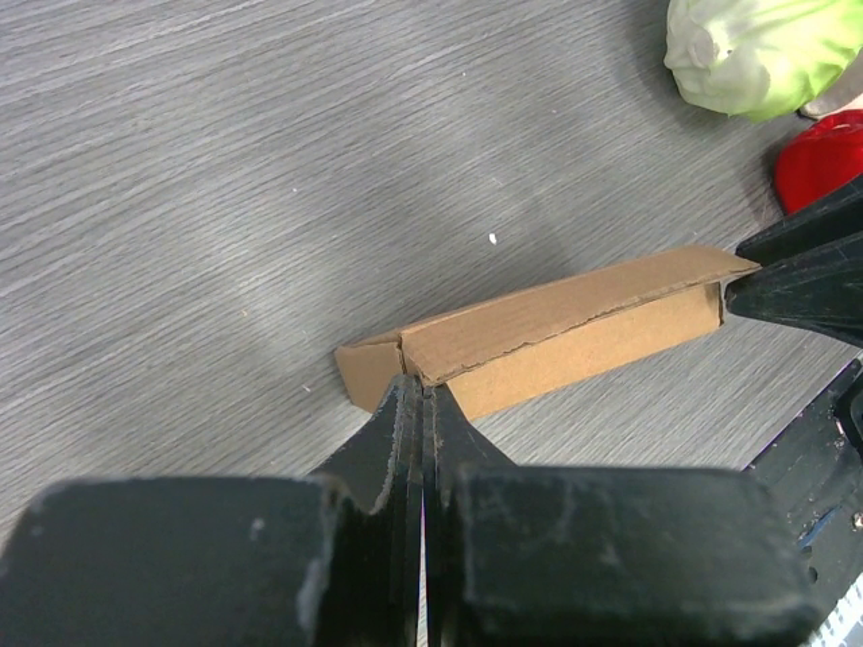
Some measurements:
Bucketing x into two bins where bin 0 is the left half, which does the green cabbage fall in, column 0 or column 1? column 1
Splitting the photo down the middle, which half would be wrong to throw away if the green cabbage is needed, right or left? right
